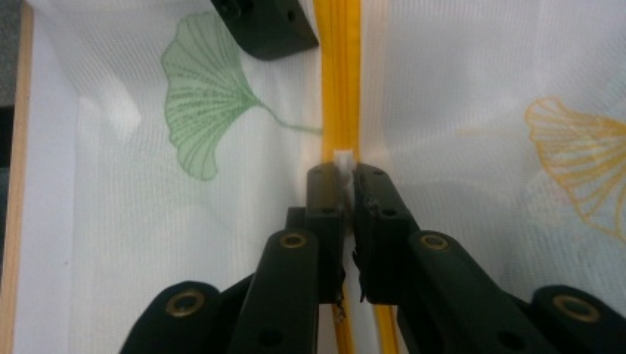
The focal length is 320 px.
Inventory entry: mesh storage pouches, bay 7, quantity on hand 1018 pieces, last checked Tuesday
Input: Point x=205, y=198 and point x=303, y=255: which of them is farther from the lens? Answer in a sentence.
Output: When point x=205, y=198 and point x=303, y=255 are compared by camera distance, the farther is point x=205, y=198.
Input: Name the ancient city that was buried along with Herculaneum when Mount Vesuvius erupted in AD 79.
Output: The city was Pompeii.
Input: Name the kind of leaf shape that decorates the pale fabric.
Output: Fan-shaped ginkgo leaves
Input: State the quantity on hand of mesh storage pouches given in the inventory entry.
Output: The quantity on hand is 1018 pieces.
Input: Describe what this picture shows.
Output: Black gripper fingers are closed over a yellow zipper-like strip running down sheer white fabric decorated with leaves.
